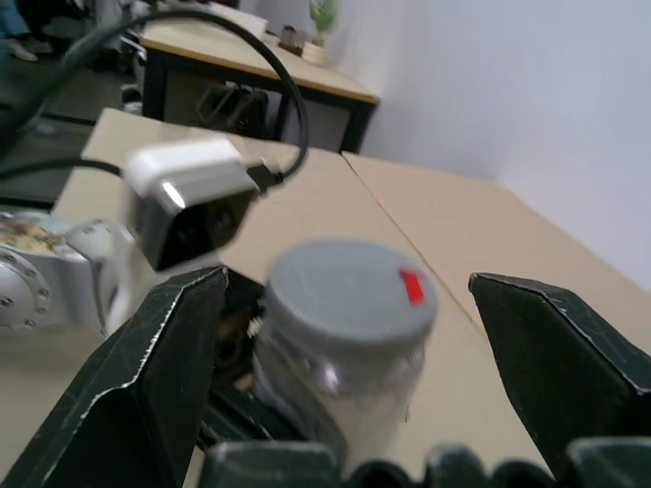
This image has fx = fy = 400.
Question: Give an estimate of the distance between the spot at pixel (153, 314) and the lid located at (341, 290).
Answer: roughly 5.2 centimetres

Question: Which is farther from the spot the photo was taken from, the lid located at (341, 290) or the spot at pixel (68, 306)?
Answer: the spot at pixel (68, 306)

Question: How much farther into the scene does the spot at pixel (32, 309) lie than the spot at pixel (365, 310)?
Answer: roughly 10.4 centimetres

Question: Quick one: depth of the spot at pixel (569, 425)?
Answer: roughly 6.8 centimetres

